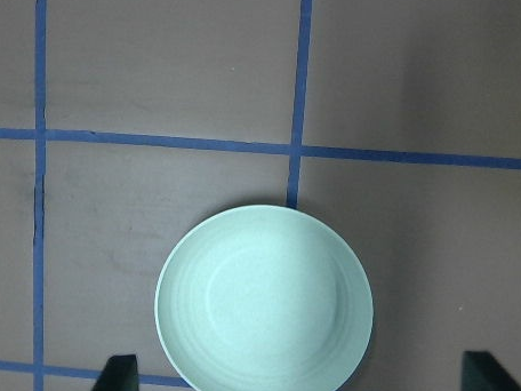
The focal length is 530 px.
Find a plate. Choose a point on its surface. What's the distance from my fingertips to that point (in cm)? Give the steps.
Where the fingertips would meet: at (296, 367), depth: about 16.0 cm
Plate: at (266, 309), depth: about 50.5 cm
Ahead = object depth - fingertip depth = 50.5 - 16.0 = 34.5 cm
Right of the fingertips: about -0.2 cm
Down from the fingertips: about 6.8 cm
Distance = sqrt(ahead^2 + right^2 + down^2) = sqrt(34.5^2 + (-0.2)^2 + 6.8^2) = 35.2 cm
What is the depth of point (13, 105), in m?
0.50
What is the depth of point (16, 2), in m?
0.49
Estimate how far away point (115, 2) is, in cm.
48.1
